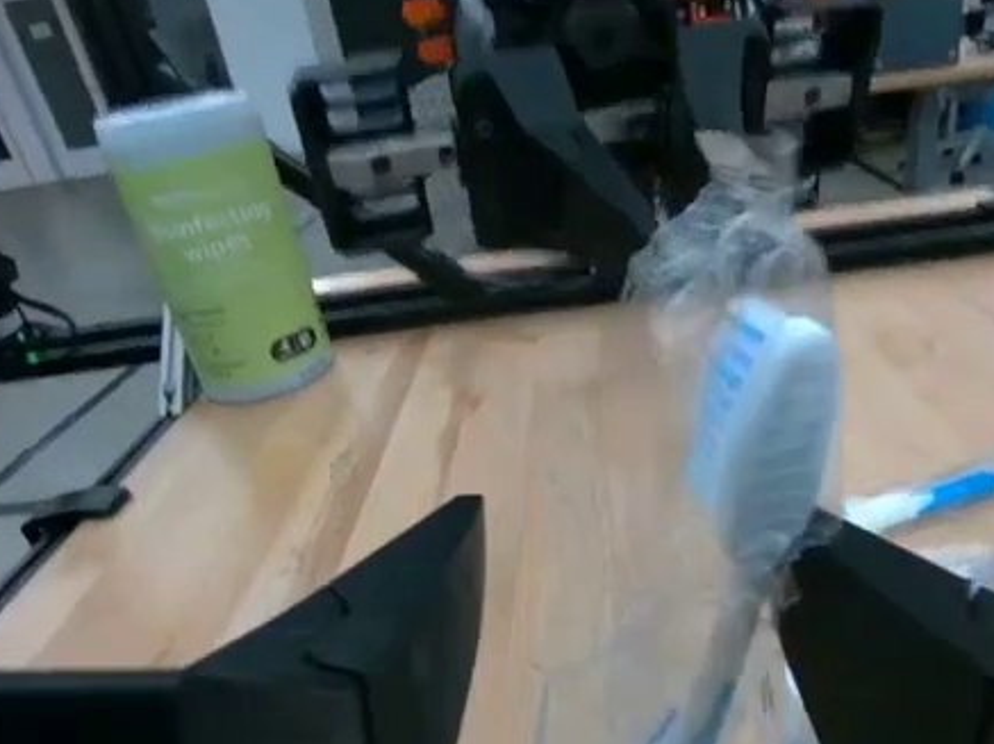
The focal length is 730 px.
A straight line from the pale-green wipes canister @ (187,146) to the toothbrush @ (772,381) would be 495 millimeters long.
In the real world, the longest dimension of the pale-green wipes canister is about 209 millimeters.
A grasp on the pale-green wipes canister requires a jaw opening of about 100 millimeters.
